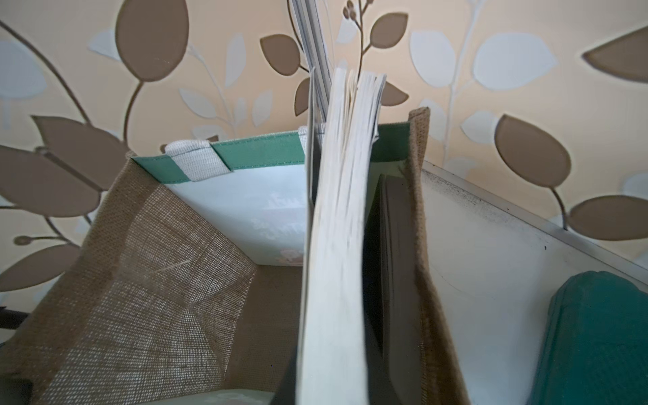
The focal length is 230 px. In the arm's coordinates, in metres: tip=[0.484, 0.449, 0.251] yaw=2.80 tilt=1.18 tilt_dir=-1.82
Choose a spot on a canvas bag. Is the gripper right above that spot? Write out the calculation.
Canvas bag: at (149, 325)
Where the gripper would land: (330, 327)
Error right in the picture ≈ -0.174 m
Error up in the picture ≈ 0.025 m
Picture right, in the arm's axes = (cos(yaw), sin(yaw)) = (cos(2.80), sin(2.80)) = (-0.942, 0.335)
Picture up, in the arm's axes = (-sin(yaw), cos(yaw)) = (-0.335, -0.942)
Move = error right * picture right + error up * picture up = -0.174 * (-0.942, 0.335) + 0.025 * (-0.335, -0.942) = (0.156, -0.082) m
Target = tip + move = (0.484, 0.449) + (0.156, -0.082) = (0.640, 0.367) m
Distance to move = sqrt(0.156^2 + (-0.082)^2) = 0.176 m
Lined up (within 0.02 m)? 0.176 >= 0.02, so no
